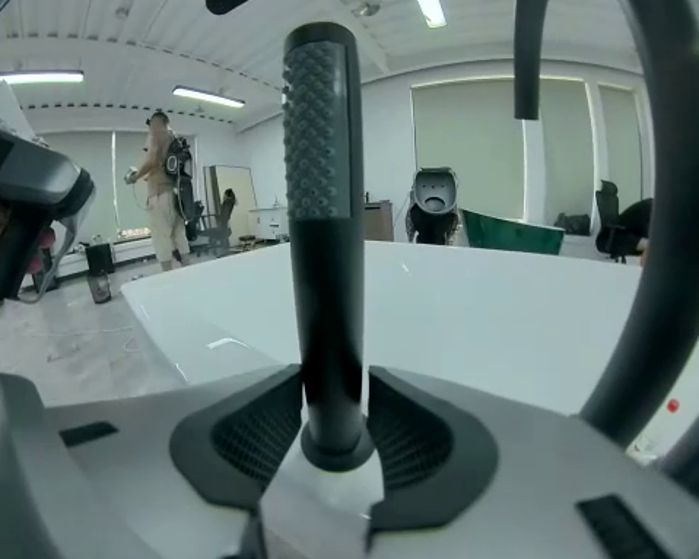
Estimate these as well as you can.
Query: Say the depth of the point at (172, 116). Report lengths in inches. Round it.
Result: ~121 inches.
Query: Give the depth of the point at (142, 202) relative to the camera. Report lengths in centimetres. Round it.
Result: ~324 centimetres.
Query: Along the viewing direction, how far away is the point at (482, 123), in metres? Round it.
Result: ~2.52 metres.
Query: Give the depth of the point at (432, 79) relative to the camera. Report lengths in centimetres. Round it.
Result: ~252 centimetres.
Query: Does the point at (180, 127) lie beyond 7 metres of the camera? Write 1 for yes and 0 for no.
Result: 0
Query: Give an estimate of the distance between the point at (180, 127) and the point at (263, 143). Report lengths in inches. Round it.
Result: ~76 inches.
